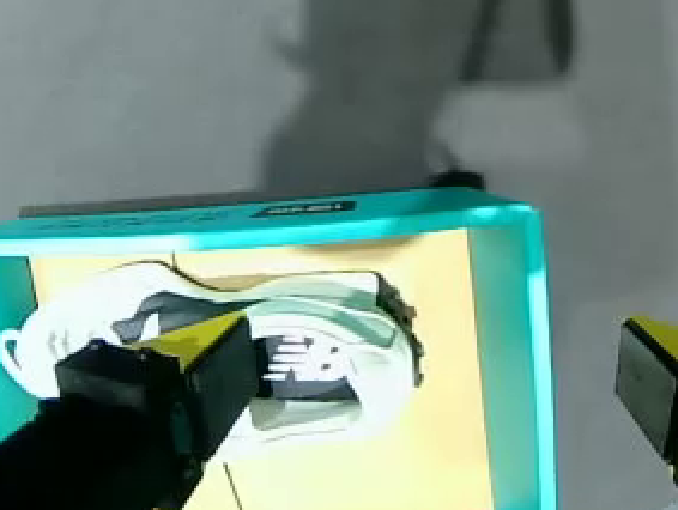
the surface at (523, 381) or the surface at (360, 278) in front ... surface at (523, 381)
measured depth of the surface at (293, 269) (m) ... 0.356
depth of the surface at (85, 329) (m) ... 0.316
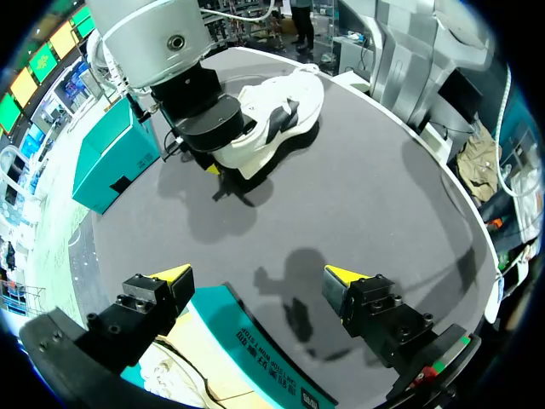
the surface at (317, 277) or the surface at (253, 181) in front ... surface at (317, 277)
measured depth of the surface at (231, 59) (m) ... 0.679
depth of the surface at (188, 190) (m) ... 0.388
